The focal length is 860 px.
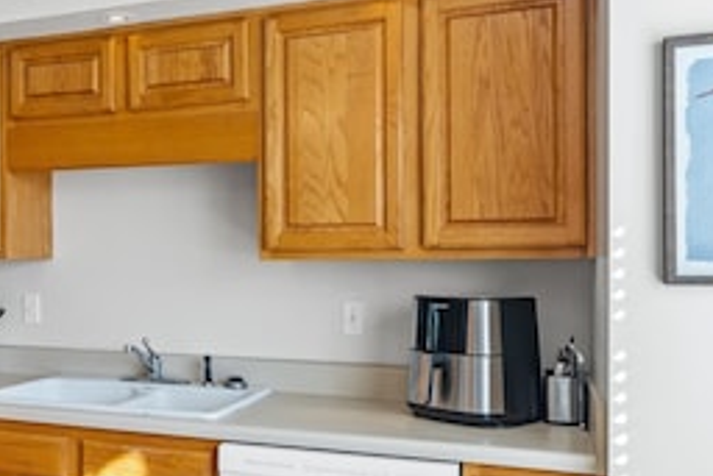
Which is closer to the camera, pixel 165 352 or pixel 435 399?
pixel 435 399

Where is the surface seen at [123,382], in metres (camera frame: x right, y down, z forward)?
(-0.86, 0.54, 3.08)

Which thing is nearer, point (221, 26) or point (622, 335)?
point (622, 335)

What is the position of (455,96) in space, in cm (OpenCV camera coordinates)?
(26, -40, 256)

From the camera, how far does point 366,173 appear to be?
2.62 meters

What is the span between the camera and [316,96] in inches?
105

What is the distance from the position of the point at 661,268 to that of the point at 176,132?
149 centimetres

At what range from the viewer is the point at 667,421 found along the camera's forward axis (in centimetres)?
205

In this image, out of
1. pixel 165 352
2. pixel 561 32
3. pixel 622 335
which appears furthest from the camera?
pixel 165 352

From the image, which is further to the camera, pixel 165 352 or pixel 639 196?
pixel 165 352

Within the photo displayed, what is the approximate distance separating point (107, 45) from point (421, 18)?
3.43 feet

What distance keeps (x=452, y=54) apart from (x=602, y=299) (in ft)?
2.65

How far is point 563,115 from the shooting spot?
8.13 feet

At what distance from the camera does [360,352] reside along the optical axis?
2.95m

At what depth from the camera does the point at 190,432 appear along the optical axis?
242 centimetres

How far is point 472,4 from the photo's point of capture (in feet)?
8.37

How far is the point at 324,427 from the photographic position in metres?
2.41

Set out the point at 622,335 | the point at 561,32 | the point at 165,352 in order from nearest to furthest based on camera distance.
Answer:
1. the point at 622,335
2. the point at 561,32
3. the point at 165,352

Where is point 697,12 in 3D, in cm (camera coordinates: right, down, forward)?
(70, -48, 206)

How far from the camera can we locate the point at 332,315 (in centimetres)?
298

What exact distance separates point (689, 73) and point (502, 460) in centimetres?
98

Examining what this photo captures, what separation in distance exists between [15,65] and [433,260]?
5.28 feet

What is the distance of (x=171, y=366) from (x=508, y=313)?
1255 millimetres
